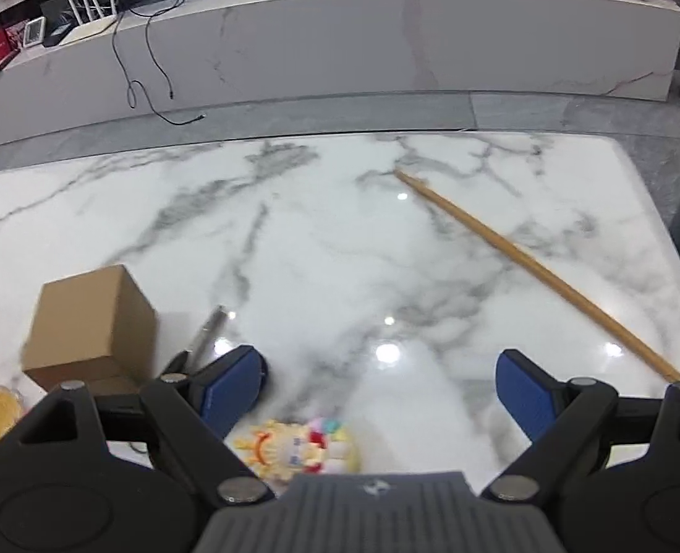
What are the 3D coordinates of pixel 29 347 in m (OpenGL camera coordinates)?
(-0.160, -0.039, -0.198)

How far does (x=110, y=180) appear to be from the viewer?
36.7 cm

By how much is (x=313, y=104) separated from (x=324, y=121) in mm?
100

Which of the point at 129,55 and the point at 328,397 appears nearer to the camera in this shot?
the point at 328,397

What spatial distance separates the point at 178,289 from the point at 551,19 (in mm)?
1137

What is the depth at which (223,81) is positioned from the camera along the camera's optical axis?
1.215 meters

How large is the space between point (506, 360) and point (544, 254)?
14.7cm

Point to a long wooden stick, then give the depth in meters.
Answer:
(530, 268), 0.243 meters

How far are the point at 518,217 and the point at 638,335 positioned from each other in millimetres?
106

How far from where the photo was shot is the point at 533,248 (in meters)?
0.255

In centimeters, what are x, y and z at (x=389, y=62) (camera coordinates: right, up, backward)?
(12.3, 56.1, -112.6)

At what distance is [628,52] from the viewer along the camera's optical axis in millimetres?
968

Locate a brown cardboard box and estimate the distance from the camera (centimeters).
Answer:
(91, 324), 20.3 centimeters

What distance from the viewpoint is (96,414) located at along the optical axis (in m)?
0.079

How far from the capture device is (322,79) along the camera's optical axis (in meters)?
1.185

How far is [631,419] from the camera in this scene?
76 mm

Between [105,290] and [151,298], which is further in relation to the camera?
[151,298]

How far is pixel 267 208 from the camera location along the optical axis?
1.017 ft

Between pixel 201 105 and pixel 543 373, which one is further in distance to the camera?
pixel 201 105
